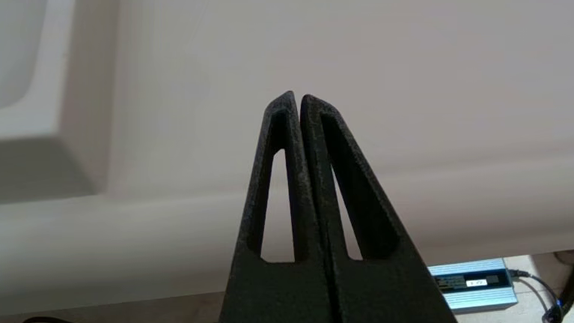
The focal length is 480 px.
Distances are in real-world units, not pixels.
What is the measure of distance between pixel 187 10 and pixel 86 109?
11.3 cm

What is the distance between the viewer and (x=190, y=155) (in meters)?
0.248

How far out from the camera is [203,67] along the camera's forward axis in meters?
0.278

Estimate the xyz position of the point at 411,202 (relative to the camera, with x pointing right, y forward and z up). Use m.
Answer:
(0.060, 0.237, -0.020)

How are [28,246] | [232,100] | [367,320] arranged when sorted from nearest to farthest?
[367,320] < [28,246] < [232,100]

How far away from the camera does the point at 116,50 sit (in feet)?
0.928

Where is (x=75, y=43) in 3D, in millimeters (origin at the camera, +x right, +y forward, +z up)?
(-96, 211, 53)

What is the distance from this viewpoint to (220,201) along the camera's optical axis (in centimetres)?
23.1

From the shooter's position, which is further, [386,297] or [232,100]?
[232,100]

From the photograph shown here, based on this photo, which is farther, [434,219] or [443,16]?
[443,16]

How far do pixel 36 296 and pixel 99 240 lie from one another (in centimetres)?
4.6

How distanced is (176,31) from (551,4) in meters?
0.239

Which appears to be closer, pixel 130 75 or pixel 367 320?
pixel 367 320

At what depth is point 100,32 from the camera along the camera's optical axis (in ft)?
0.834

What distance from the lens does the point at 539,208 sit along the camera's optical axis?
9.64 inches

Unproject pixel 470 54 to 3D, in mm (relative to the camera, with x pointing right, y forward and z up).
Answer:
(109, 287, 64)

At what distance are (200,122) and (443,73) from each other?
0.465 ft

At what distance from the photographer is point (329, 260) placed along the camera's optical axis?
84 mm

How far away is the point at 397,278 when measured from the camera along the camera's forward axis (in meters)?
0.080

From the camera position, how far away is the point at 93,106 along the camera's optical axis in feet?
0.759

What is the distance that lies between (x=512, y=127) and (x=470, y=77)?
0.121 feet

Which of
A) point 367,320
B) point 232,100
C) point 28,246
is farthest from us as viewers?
point 232,100

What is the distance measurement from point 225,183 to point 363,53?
4.57 inches
